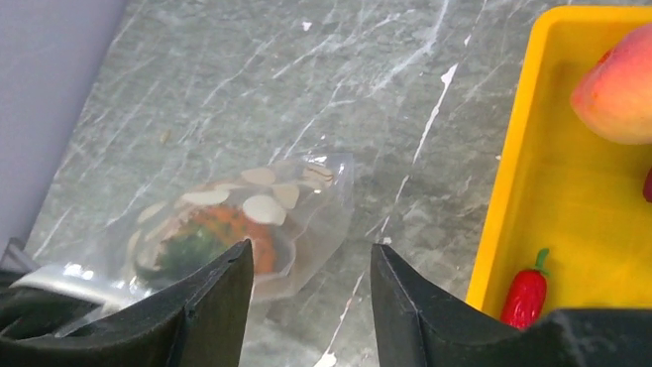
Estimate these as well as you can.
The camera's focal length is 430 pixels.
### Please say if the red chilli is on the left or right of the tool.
right

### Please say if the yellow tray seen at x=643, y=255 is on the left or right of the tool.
right

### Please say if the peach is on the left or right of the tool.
right

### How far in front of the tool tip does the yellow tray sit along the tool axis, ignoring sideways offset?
8.8 cm

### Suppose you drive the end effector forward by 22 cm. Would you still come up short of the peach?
no

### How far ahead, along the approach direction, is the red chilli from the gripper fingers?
6.8 cm

